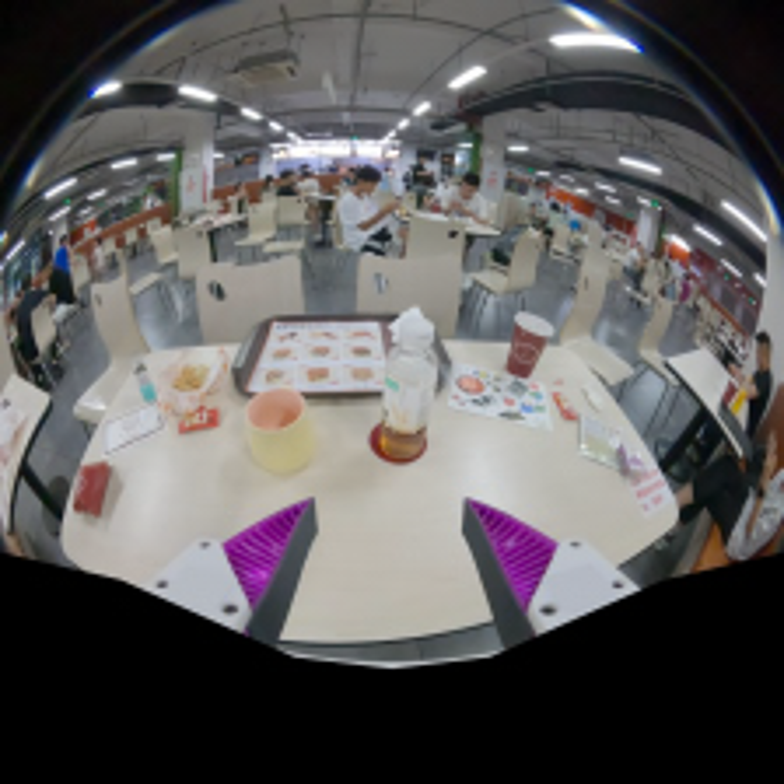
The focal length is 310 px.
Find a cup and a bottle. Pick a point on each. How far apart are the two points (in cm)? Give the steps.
Cup: pixel (271, 439), depth ≈ 36.5 cm
Bottle: pixel (411, 369), depth ≈ 35.0 cm
Offset in the image plane ≈ 19.5 cm
Depth offset = 36.5 − 35.0 = 1.5 cm
Straight-line distance = √(offset in the image plane² + depth offset²) = √(19.5² + 1.5²) = 19.6 cm
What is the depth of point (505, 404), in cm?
56.8
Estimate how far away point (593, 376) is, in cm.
67.9
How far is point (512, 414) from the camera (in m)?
0.55
